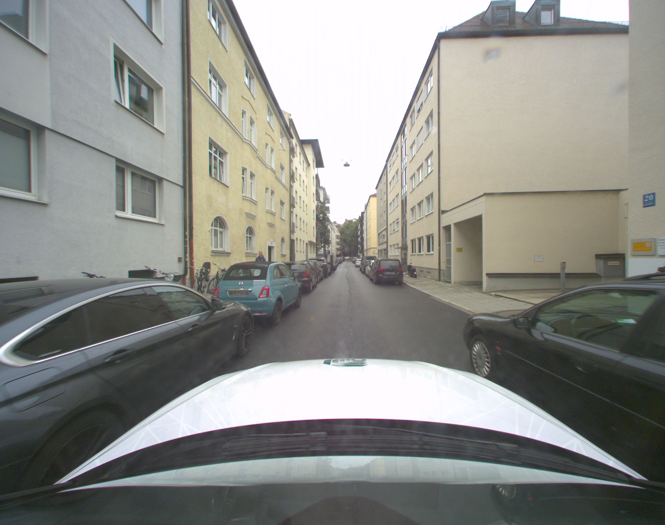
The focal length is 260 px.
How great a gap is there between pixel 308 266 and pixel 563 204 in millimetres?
10916

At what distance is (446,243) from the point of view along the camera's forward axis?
610 inches

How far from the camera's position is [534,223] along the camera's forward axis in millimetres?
10491

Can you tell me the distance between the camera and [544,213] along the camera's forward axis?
1044 centimetres

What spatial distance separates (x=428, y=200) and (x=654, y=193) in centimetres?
1452

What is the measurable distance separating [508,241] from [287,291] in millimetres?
9353

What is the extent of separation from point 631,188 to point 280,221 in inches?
831

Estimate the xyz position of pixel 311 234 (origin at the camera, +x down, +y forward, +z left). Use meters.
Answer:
(-4.14, 40.37, 3.15)

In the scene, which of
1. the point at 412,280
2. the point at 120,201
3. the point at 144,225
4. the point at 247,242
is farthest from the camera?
the point at 412,280

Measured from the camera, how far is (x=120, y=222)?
22.4ft

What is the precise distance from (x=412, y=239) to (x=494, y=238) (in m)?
12.3

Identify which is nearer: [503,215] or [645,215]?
[645,215]

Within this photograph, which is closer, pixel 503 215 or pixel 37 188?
pixel 37 188

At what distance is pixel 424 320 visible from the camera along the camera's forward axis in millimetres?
6474

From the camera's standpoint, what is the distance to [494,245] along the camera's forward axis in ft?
35.0

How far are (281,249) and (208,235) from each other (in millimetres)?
13231

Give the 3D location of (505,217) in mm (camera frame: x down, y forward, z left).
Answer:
(-1823, 10622, -7195)

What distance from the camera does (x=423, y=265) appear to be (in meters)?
19.5

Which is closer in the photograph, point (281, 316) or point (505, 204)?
point (281, 316)

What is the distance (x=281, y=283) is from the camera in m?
6.82

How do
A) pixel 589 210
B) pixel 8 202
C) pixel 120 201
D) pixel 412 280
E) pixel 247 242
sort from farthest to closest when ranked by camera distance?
pixel 412 280, pixel 247 242, pixel 589 210, pixel 120 201, pixel 8 202

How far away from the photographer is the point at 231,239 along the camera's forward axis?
1329cm

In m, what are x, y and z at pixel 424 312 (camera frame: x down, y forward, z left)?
(1.42, 7.50, -2.68)
